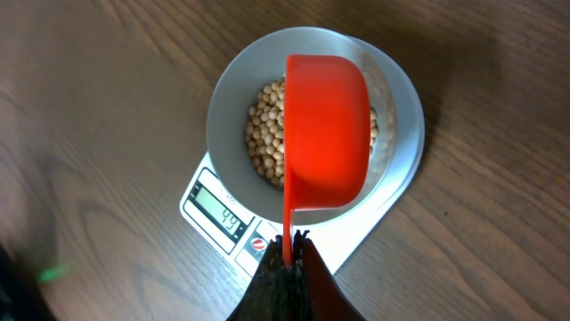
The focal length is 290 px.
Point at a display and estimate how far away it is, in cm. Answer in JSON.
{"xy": [208, 201], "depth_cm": 27.4}
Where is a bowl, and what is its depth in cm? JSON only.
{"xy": [254, 69], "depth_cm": 19.7}
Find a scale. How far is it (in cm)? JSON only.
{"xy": [234, 230], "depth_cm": 26.4}
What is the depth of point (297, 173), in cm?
8.6
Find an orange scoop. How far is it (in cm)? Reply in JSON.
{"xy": [327, 103], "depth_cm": 8.9}
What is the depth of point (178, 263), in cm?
30.9
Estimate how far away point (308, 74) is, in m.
0.094
